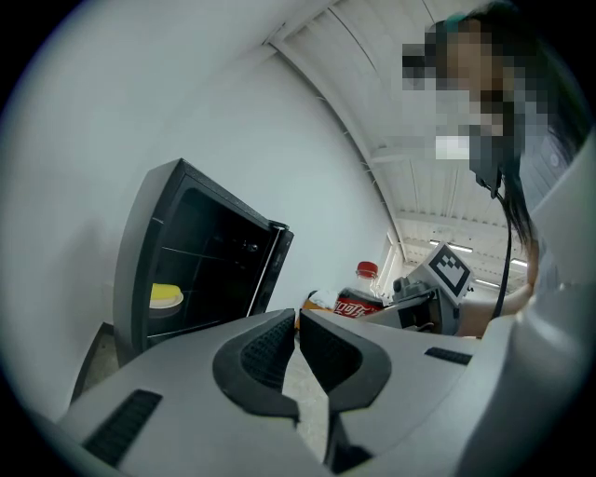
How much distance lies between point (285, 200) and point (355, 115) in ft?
5.188

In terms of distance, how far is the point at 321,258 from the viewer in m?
1.652

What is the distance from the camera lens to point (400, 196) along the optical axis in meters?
2.499

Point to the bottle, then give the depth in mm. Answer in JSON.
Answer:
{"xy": [360, 301], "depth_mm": 150}

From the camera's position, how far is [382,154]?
1.721m

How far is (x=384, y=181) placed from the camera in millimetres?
2284

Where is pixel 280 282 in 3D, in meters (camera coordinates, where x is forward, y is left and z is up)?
(1.307, 0.169, -0.432)

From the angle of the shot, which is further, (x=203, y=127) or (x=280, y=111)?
(x=280, y=111)

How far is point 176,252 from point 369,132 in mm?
2445

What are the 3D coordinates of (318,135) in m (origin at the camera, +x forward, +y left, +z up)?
(1.330, -0.225, 1.119)

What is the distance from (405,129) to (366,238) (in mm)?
1832

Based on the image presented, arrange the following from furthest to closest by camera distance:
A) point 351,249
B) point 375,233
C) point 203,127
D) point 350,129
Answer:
point 375,233, point 351,249, point 350,129, point 203,127

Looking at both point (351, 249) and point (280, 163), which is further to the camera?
point (351, 249)

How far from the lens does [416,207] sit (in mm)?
2531

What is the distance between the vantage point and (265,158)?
1.019 meters

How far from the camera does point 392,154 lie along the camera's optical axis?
1612 mm

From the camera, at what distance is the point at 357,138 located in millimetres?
1601

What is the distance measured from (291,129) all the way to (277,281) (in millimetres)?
1432
